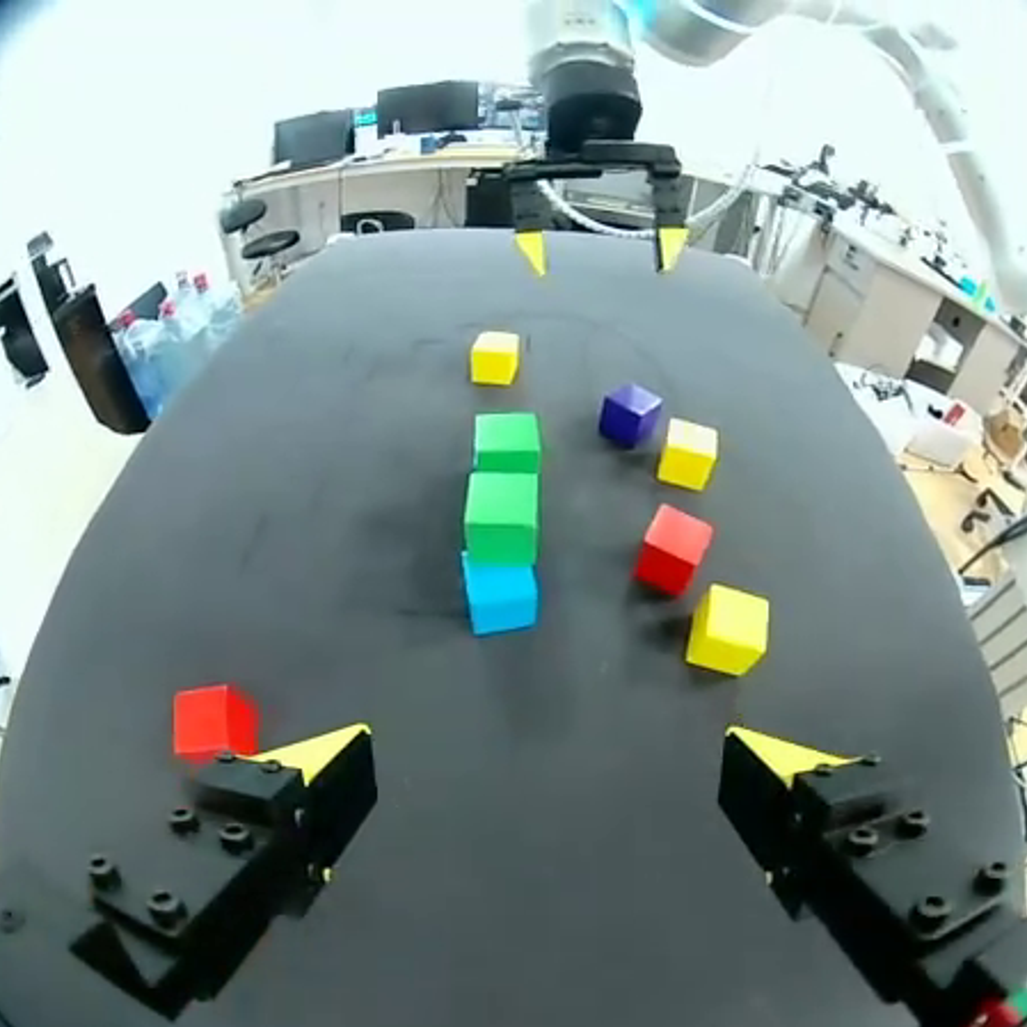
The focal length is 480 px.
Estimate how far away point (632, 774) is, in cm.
19.6
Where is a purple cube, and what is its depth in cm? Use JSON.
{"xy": [632, 410], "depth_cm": 29.9}
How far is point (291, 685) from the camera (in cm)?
20.7
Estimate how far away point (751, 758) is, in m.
0.089
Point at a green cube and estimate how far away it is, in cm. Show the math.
Location: (502, 513)
Edge pixels: (502, 474), (502, 563)
Size in pixels = 563 - 474 = 89 px
Physical size: about 4.0 cm
Distance = focal length * physical size / size in pixels = 480 * 4.0 / 89 = 21.6 cm
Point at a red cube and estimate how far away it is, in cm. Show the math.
Location: (678, 538)
Edge pixels: (653, 586), (689, 515)
Size in pixels = sqrt((689 - 653)^2 + (586 - 515)^2) = 80 px
Physical size: about 4.2 cm
Distance = focal length * physical size / size in pixels = 480 * 4.2 / 80 = 25.2 cm
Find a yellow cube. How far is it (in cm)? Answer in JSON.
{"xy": [730, 623], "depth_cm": 21.1}
